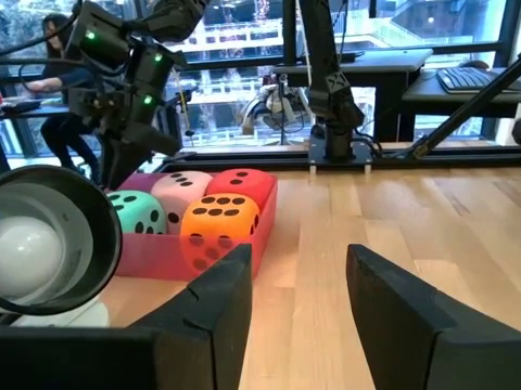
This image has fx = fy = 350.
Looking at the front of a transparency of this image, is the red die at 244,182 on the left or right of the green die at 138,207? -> Right
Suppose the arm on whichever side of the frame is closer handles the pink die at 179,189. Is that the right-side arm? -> No
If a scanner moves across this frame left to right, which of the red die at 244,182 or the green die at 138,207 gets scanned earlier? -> The green die
